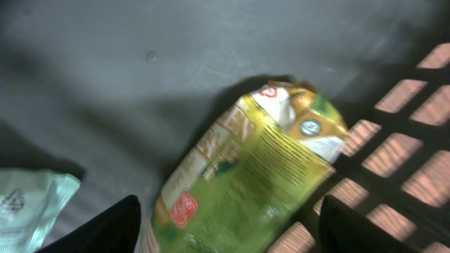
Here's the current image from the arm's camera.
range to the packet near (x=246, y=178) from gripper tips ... 2.6 cm
